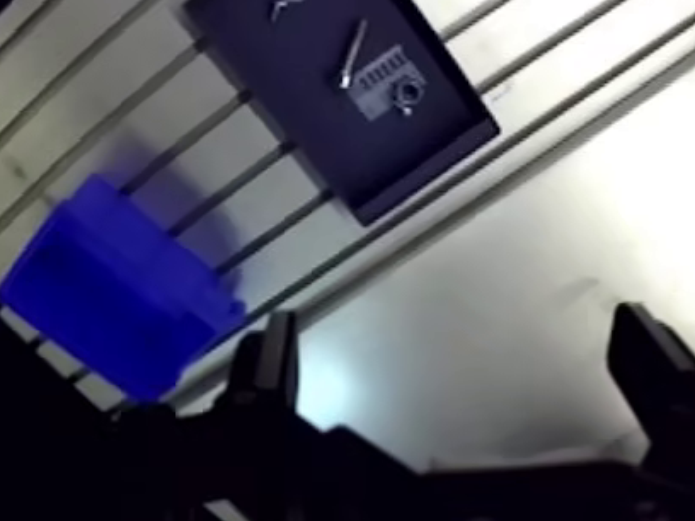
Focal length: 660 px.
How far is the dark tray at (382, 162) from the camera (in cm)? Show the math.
Actual span ≈ 13.2 cm
Opposite edges: (269, 121), (417, 9)
Span in pixels = √((417 - 269)² + (121 - 9)²) = 186 px
Depth = focal length · actual span / span in pixels = 660 · 13.2 / 186 = 46.8 cm
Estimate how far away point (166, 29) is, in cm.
43.9
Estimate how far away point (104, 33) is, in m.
0.441
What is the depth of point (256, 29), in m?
0.440
